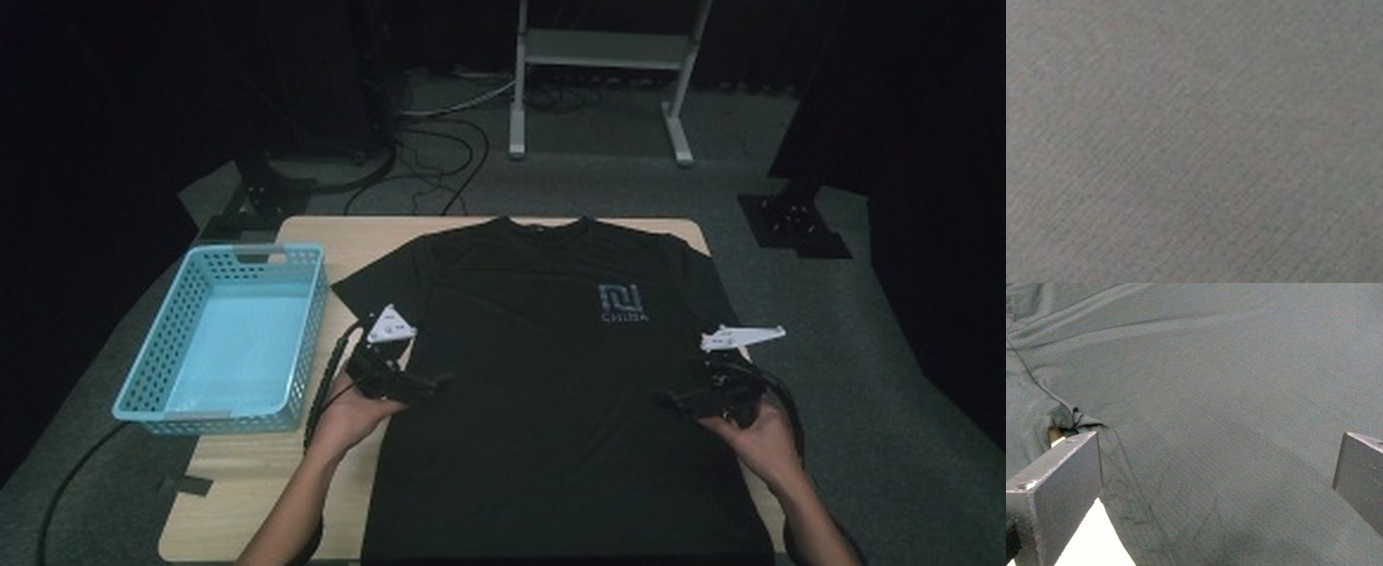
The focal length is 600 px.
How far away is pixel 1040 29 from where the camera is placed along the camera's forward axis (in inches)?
7.78

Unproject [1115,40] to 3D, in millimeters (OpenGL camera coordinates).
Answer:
(-25, 32, -194)

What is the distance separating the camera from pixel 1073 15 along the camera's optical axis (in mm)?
201

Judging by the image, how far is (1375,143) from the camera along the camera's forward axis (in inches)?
6.68

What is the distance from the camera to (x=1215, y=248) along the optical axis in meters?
0.15

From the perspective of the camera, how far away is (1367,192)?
16.1 centimetres

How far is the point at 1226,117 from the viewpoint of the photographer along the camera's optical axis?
0.578 ft

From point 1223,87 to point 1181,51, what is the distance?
0.02 meters

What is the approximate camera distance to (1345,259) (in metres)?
0.15

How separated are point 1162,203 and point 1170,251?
0.01 metres

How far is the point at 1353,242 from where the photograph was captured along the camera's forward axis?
153mm

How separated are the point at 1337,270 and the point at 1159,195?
0.05 metres

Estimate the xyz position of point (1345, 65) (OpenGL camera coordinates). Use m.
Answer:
(0.044, 0.022, -0.185)

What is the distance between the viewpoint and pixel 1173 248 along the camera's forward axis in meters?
0.15

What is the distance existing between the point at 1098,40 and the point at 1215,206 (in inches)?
2.75

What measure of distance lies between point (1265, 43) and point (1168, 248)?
0.243 ft

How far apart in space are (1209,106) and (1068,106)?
0.04 metres

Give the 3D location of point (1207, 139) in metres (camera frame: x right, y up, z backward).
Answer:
(0.003, 0.000, -0.172)
